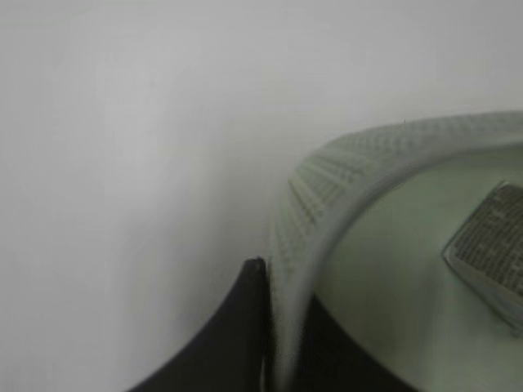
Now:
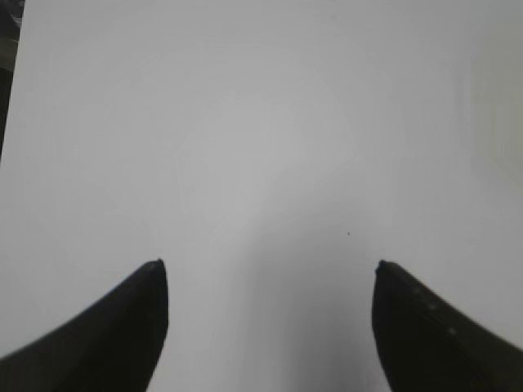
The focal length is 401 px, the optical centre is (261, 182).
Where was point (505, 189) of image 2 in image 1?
[235, 188]
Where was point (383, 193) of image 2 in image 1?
[53, 200]
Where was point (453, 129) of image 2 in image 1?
[167, 97]
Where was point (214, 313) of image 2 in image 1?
out of view
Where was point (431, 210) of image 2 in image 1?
[130, 222]
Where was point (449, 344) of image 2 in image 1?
on the gripper
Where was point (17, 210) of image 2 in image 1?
out of view
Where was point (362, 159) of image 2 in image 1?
[15, 145]
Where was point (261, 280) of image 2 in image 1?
out of view
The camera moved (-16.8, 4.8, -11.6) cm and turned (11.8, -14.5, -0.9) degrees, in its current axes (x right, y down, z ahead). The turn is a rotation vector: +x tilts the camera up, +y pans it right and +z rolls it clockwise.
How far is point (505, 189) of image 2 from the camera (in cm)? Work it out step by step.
Same point in image 1: (235, 188)
Lens distortion: small
Corrected for the turn = (235, 188) rotated by (-11.8, 14.5, 0.9) degrees = (338, 274)
Disparity in x = 338 - 505 = -167 px
Pixels from centre = 338 - 261 = 77 px
Depth = (focal length × move right - pixels from centre × move ahead) / disparity = (401 × (-16.8) - 77 × (-11.6)) / (-167) = (-6736.8 - (-893.2)) / (-167) = -5843.6 / (-167) = 35.0 cm
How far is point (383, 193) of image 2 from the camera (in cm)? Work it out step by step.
Same point in image 1: (53, 200)
Lens distortion: small
Corrected for the turn = (53, 200) rotated by (-11.8, 14.5, 0.9) degrees = (164, 277)
Disparity in x = 164 - 383 = -219 px
Pixels from centre = 164 - 261 = -97 px
Depth = (focal length × move right - pixels from centre × move ahead) / disparity = (401 × (-16.8) - (-97) × (-11.6)) / (-219) = (-6736.8 - 1125.2) / (-219) = -7862 / (-219) = 35.9 cm
